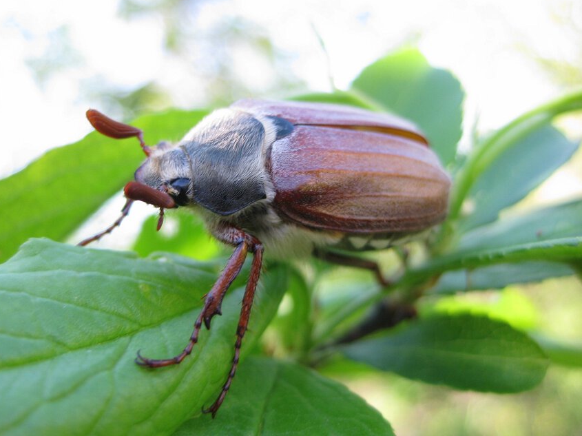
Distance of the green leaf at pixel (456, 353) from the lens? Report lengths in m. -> 0.076 metres
